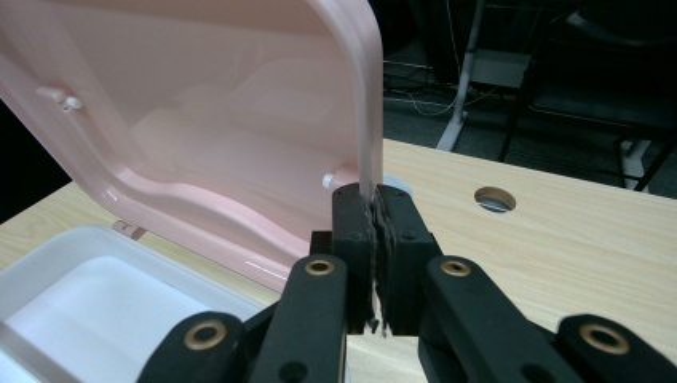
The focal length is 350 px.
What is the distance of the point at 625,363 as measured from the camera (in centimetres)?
5.0

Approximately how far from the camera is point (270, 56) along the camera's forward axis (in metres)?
0.124

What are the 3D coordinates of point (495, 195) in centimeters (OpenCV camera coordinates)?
(20.7, 0.6, 45.4)

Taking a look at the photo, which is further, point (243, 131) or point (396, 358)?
point (396, 358)

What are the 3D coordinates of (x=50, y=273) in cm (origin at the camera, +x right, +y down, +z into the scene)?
(-19.0, 5.5, 22.7)

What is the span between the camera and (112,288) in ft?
0.766

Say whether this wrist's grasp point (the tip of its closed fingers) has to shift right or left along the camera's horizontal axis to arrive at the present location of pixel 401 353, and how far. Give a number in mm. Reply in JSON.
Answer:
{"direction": "right", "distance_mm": 45}

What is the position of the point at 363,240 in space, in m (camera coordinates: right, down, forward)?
(0.006, 0.011, 0.078)

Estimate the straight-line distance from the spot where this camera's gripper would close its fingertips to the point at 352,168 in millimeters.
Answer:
33

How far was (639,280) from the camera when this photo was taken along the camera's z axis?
0.342 m

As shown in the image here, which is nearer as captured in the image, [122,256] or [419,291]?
[419,291]

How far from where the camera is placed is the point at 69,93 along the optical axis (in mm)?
195

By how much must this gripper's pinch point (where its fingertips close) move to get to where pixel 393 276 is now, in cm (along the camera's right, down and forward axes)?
(0.4, 1.3, -3.5)

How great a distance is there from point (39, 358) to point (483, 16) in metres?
1.686

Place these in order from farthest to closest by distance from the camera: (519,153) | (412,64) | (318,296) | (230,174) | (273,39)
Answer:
1. (412,64)
2. (519,153)
3. (230,174)
4. (273,39)
5. (318,296)

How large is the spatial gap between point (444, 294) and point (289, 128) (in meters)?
0.107

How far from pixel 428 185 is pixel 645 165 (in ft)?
5.215

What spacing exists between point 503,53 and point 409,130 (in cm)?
54.1

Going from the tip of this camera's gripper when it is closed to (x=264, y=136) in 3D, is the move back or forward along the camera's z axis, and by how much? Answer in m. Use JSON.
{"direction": "forward", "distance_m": 0.052}

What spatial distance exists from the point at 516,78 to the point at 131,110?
168.1 cm

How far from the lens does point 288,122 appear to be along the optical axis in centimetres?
14.8

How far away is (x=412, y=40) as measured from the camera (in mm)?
2091

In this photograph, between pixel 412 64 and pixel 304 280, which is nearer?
pixel 304 280

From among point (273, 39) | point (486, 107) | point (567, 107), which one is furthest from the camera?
point (486, 107)

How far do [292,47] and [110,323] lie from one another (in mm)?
214

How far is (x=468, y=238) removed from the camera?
389mm

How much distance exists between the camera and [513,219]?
1.345 ft
